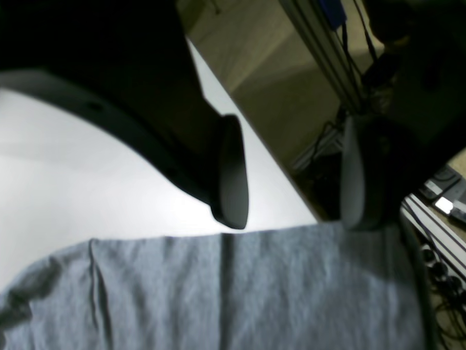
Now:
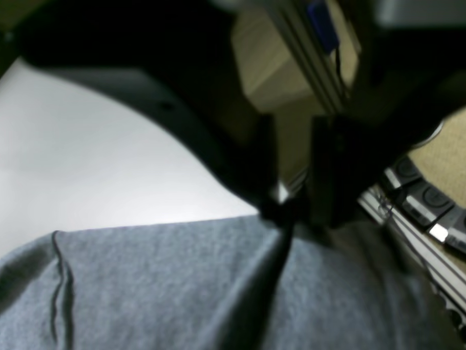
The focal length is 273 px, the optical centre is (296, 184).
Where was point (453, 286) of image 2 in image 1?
[455, 255]
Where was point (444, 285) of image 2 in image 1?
[447, 254]
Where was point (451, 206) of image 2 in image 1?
[458, 179]
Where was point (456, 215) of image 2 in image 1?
[462, 189]
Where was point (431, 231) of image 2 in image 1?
[436, 204]
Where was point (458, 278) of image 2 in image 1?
[460, 248]
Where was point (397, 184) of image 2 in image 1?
hidden
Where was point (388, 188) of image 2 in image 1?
hidden
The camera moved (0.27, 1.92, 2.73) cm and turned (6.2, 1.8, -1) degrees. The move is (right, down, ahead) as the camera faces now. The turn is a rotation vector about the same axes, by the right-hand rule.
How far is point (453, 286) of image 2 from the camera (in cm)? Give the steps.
Match in image 1: (455, 255)
Lens distortion: small
With the camera's turn undone = (455, 255) rotated by (-6.2, -1.8, 1) degrees = (448, 289)
Parallax in x = 448 - 453 = -5 px, too small to triangulate
Depth by eye ~ 68.9 cm
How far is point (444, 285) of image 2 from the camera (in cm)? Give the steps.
Match in image 1: (447, 254)
Lens distortion: small
With the camera's turn undone = (447, 254) rotated by (-6.2, -1.8, 1) degrees = (439, 288)
Parallax in x = 439 - 444 = -5 px, too small to triangulate
Depth by eye ~ 69.7 cm
